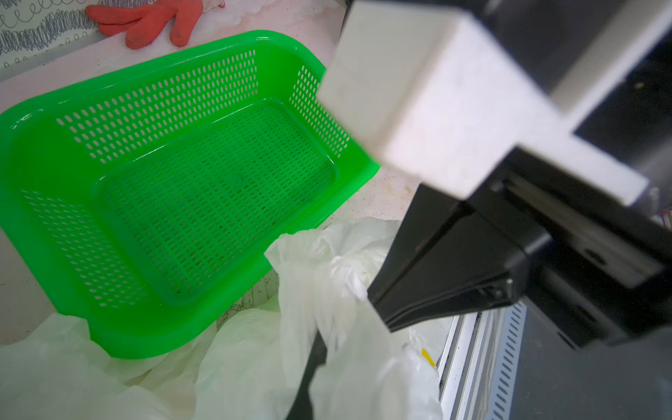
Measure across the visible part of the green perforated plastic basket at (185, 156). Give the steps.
Actual size ~ 27.1 cm
Edges: (120, 70), (242, 294)
Size in pixels = sqrt((242 - 120)**2 + (294 - 70)**2) = 255 px
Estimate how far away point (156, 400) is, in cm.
16.0
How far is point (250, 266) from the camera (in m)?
0.239
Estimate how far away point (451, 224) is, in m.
0.095
